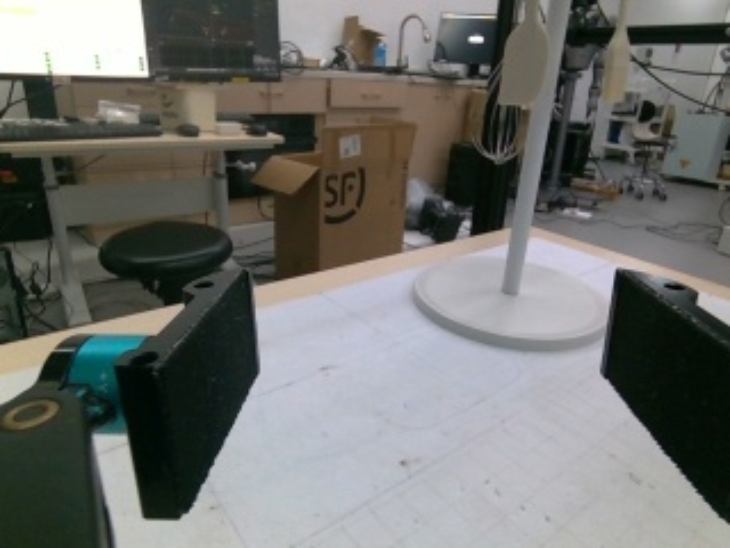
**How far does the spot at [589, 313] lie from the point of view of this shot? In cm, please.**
49.2

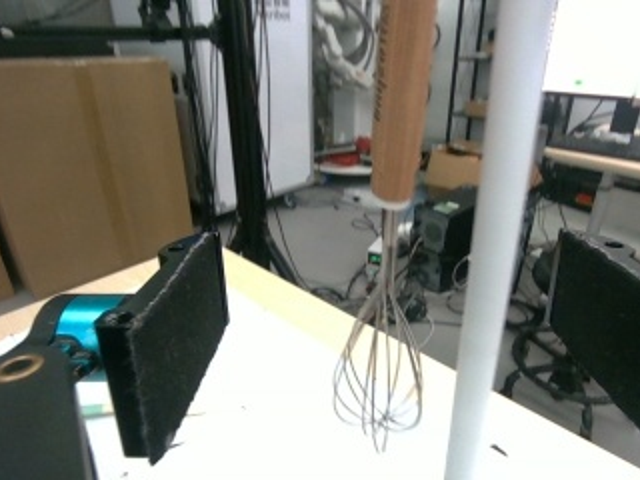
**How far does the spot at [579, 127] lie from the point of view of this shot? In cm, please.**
154.9

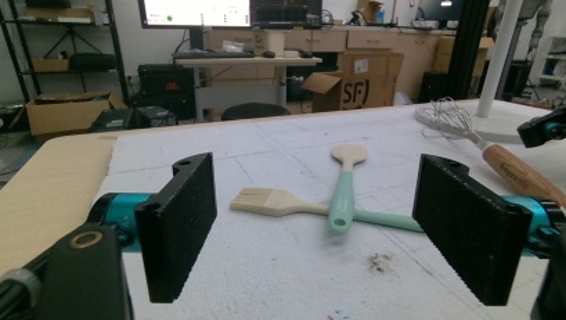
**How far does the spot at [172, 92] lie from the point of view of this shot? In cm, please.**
265.9

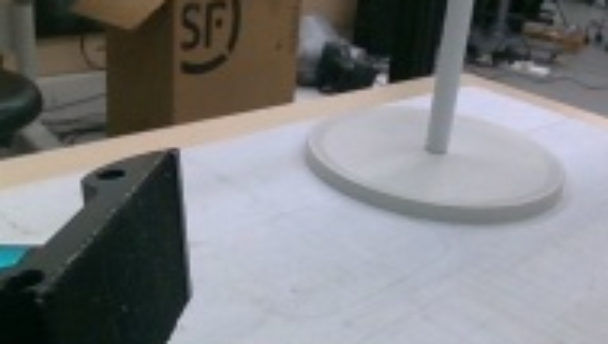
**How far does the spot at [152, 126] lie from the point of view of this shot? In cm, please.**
194.7

